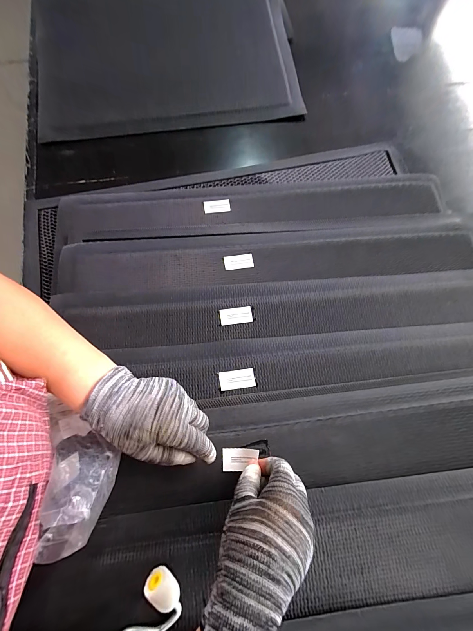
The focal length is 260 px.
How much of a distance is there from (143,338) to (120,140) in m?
0.431

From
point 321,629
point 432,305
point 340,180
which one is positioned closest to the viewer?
point 321,629

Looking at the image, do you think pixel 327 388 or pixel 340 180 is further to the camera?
pixel 340 180

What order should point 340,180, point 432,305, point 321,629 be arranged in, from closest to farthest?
point 321,629 < point 432,305 < point 340,180

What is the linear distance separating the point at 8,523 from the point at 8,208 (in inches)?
101.25

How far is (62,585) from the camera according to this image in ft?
0.894

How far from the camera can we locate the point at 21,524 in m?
0.223

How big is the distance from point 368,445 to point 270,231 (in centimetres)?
36.7

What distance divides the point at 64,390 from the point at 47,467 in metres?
0.070

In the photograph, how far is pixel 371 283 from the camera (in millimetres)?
437

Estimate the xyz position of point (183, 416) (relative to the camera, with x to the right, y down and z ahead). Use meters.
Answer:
(-0.057, 0.108, 0.282)

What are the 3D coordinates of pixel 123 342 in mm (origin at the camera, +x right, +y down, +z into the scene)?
(-172, 41, 402)

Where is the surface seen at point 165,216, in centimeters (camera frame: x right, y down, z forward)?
(-13.2, -18.4, 49.4)

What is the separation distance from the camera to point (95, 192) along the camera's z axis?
0.513 meters

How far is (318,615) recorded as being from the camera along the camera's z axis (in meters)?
0.277

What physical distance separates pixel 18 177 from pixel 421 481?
8.363ft

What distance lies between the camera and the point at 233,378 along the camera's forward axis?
1.239ft

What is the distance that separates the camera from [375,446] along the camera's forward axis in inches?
13.22

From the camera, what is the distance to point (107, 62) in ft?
2.284

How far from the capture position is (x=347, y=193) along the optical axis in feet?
1.668

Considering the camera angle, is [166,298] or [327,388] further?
[166,298]

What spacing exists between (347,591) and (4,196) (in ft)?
8.984

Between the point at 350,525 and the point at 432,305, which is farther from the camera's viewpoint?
the point at 432,305
